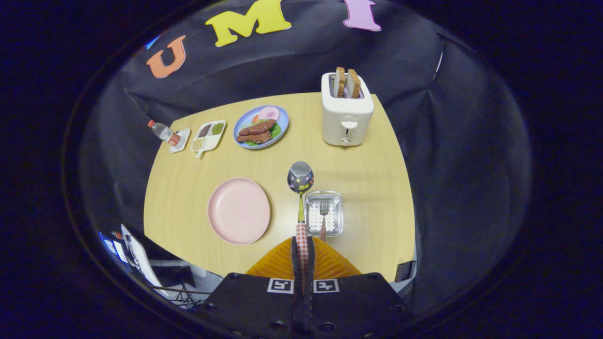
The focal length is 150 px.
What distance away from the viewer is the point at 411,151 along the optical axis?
2.704 ft

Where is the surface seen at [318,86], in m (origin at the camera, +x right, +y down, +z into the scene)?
(0.062, -0.478, 0.628)

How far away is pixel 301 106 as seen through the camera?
537mm

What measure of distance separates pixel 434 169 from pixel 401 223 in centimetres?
58.1

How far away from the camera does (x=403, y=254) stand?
0.977ft

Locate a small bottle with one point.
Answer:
[164,132]

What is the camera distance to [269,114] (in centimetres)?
51.1

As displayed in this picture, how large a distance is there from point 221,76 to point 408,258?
110.4 centimetres

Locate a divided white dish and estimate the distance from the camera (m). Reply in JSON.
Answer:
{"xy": [208, 136], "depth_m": 0.499}

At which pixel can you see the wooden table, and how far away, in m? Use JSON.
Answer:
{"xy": [367, 178], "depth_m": 0.408}

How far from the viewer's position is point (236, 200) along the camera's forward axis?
15.90 inches

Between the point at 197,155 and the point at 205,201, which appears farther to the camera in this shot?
the point at 197,155

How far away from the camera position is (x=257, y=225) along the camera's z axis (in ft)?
1.222

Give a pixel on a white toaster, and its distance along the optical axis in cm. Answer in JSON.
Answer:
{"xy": [346, 116], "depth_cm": 31.5}

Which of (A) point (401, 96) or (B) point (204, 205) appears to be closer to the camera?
(B) point (204, 205)

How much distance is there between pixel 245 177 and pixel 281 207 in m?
0.156

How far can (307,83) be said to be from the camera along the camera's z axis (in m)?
0.607

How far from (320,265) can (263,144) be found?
415 millimetres

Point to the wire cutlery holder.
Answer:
(323, 214)

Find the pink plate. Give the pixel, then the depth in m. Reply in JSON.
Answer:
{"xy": [240, 210], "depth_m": 0.394}

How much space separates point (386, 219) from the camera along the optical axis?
35.4 cm

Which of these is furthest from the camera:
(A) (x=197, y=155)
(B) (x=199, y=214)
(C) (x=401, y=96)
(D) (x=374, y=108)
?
(C) (x=401, y=96)

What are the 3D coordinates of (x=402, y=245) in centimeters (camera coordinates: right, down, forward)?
(27.1, 23.6, 31.0)
